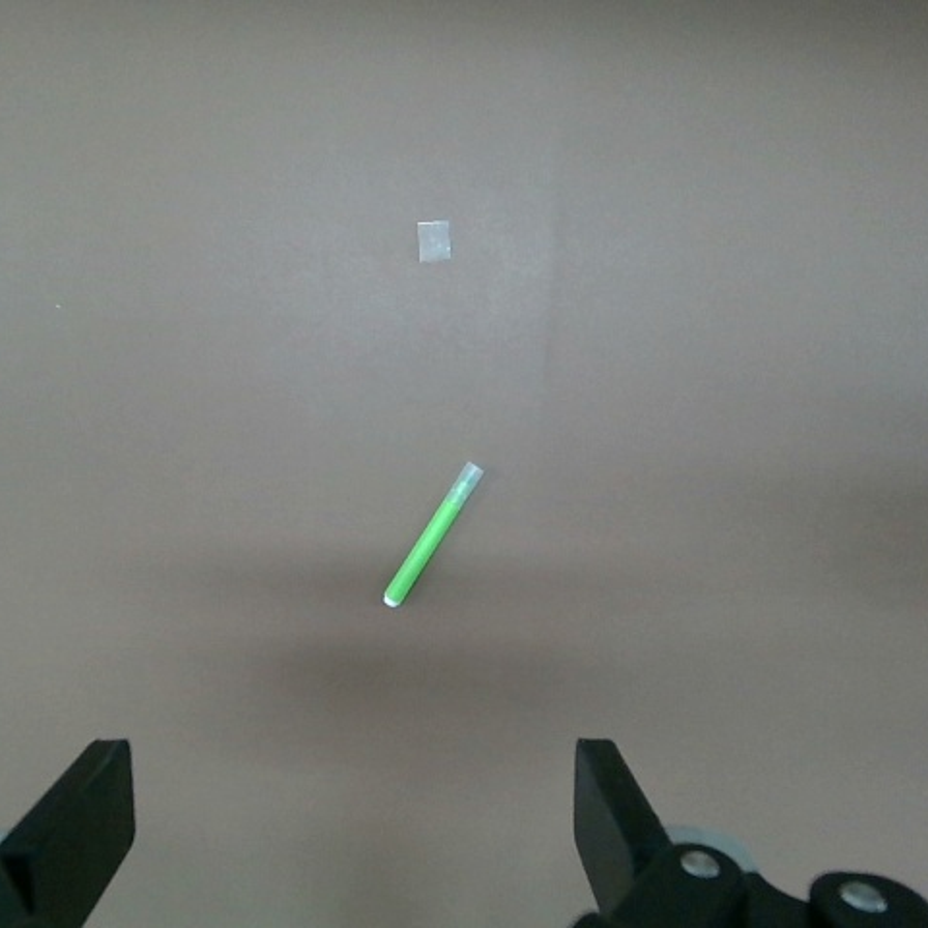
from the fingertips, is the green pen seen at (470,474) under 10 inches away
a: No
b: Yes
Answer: a
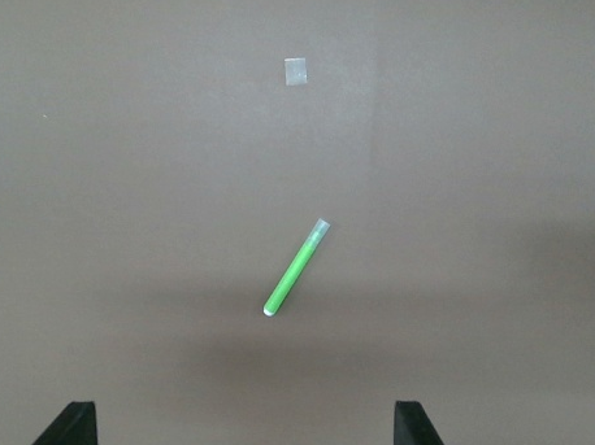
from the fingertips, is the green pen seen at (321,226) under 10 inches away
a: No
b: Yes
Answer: a
